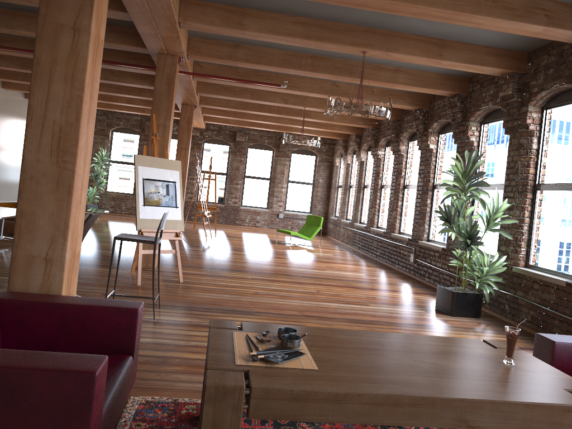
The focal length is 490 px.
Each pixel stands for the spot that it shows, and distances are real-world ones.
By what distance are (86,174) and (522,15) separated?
412cm

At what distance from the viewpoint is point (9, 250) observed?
7.32 m

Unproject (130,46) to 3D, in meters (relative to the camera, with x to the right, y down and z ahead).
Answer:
(-2.21, -2.07, 7.04)

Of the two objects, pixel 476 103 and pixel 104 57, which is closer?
pixel 476 103

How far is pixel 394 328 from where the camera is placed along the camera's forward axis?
5195 mm

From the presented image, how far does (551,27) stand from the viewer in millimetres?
4713

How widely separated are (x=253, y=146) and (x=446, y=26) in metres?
11.4

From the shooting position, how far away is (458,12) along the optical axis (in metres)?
4.59

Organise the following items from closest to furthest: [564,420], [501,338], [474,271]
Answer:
[564,420] < [501,338] < [474,271]

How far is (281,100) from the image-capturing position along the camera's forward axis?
10.3 meters

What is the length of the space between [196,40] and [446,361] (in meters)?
6.00

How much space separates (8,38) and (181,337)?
6.69 metres

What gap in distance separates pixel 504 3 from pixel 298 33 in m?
2.27

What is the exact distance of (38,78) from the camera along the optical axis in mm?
2725

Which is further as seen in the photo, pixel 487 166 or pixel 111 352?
pixel 487 166

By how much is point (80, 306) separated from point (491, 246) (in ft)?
19.6

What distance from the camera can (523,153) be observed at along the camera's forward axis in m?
6.24

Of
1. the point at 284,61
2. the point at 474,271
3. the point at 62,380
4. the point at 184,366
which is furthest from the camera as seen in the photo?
the point at 284,61

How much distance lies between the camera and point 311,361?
2196 mm

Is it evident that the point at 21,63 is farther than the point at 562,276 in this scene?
Yes

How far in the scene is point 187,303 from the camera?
17.3 ft

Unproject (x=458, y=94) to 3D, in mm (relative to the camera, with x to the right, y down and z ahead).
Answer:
(2691, -1509, 7702)

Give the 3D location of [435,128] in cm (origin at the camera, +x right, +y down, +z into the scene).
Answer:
(272, -115, 897)
